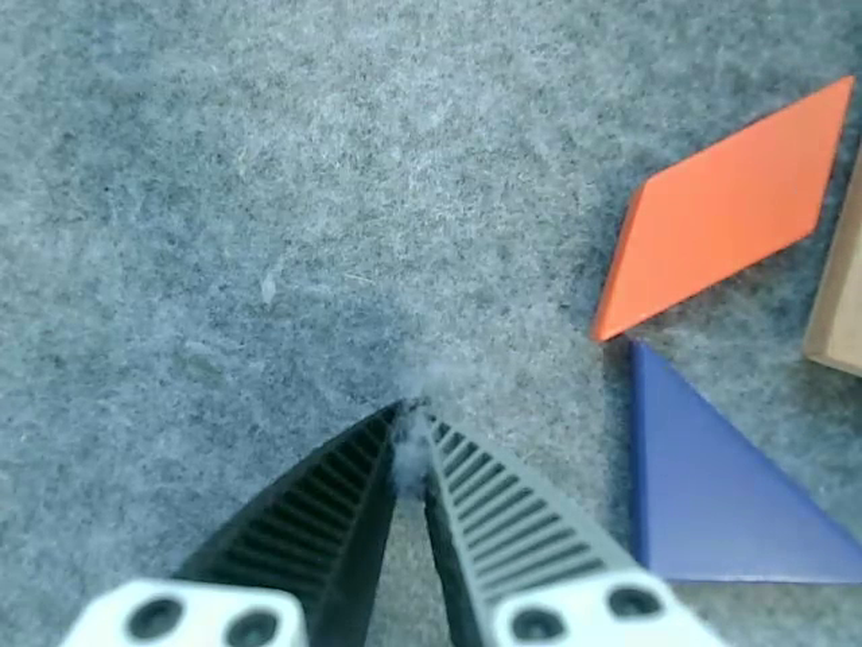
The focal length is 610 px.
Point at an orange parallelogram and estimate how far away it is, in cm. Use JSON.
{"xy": [744, 198], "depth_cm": 12.1}
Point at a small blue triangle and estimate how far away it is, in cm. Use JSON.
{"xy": [719, 515], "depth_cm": 11.7}
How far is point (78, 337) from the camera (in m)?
0.14
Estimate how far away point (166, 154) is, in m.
0.14
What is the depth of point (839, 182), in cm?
12.9
